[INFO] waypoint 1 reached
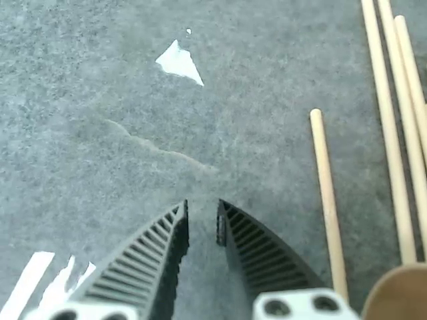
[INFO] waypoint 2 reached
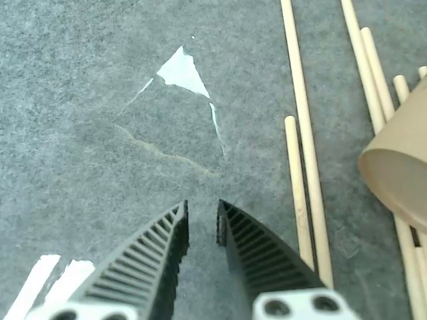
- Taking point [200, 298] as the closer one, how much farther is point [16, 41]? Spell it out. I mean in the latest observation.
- four centimetres
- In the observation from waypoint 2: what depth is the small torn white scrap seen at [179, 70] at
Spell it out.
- seventeen centimetres
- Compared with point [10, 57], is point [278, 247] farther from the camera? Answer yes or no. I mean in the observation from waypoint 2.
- no
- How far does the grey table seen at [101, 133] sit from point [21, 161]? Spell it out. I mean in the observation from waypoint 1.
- four centimetres
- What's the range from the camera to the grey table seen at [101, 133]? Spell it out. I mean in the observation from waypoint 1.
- sixteen centimetres
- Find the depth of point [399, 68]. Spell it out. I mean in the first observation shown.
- sixteen centimetres
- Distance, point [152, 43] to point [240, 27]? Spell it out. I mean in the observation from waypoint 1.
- five centimetres
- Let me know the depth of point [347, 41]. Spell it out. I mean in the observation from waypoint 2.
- seventeen centimetres
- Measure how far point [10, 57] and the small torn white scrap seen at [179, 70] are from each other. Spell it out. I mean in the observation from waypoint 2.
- ten centimetres
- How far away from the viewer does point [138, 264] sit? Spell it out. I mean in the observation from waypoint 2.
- nine centimetres
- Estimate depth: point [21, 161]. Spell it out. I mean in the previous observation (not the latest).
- sixteen centimetres
